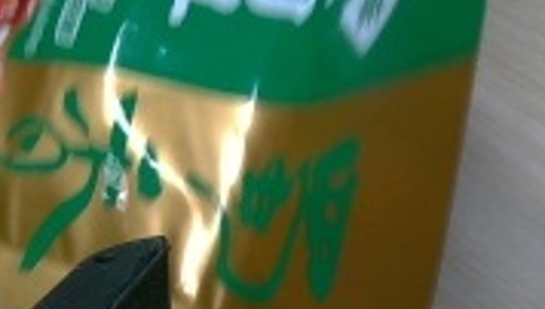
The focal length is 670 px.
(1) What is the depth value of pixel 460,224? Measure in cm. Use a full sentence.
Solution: Pixel 460,224 lies at roughly 15.0 centimetres from the camera.
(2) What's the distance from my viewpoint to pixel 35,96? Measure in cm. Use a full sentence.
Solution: Pixel 35,96 has a depth from the camera of 15.9 centimetres.
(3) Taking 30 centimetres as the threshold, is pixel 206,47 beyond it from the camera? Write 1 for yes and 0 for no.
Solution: 0
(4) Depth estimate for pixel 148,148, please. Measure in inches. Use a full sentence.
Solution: From where the picture was taken, pixel 148,148 is about 5.8 inches away.
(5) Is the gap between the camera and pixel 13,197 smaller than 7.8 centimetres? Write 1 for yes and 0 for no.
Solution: 0
